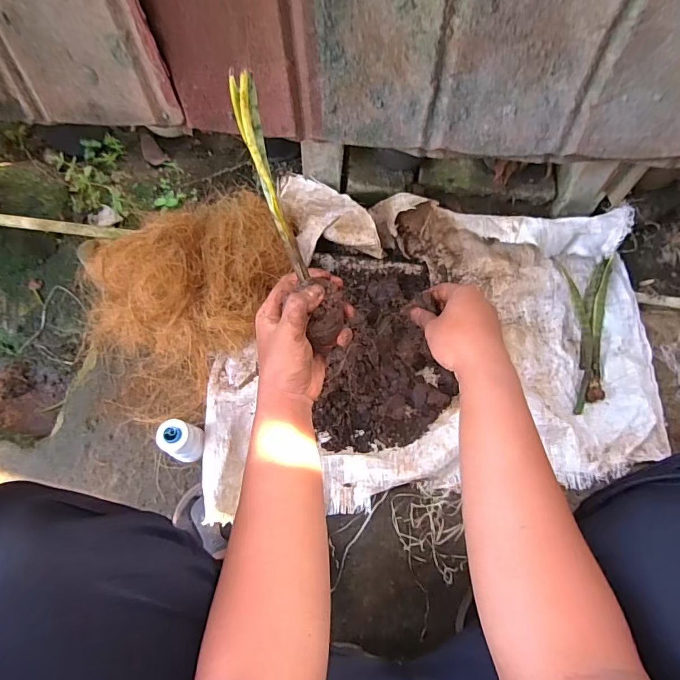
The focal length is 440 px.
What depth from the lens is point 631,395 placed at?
0.77 metres

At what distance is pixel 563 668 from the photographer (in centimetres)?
29.7

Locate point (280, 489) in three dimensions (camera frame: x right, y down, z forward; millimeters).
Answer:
(-52, 130, 380)

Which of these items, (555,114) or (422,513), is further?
(422,513)

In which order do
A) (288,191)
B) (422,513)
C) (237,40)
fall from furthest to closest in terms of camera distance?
(288,191)
(422,513)
(237,40)

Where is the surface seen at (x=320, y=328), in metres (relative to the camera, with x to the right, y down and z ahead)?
(-0.019, -0.011, 0.422)

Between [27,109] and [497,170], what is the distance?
2.646 ft

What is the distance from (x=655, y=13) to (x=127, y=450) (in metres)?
0.95

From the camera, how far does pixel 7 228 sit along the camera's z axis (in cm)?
81.6

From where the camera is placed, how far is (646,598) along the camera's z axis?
326 mm

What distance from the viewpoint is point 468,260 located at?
0.87 meters

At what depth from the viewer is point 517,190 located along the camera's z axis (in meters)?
0.89

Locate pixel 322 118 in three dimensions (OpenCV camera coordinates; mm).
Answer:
(-26, -328, 650)

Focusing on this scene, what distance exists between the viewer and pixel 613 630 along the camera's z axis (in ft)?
0.99

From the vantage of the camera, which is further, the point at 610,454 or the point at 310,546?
the point at 610,454

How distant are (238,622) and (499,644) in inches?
7.80

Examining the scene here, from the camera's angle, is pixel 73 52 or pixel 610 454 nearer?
pixel 73 52

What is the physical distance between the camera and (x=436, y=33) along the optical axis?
0.53 m

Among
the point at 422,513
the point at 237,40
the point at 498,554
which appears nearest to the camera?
the point at 498,554

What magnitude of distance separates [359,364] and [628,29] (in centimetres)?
56.6

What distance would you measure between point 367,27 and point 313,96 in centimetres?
11.2

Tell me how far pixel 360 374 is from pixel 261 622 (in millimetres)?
468

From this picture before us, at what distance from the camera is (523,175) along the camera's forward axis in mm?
871
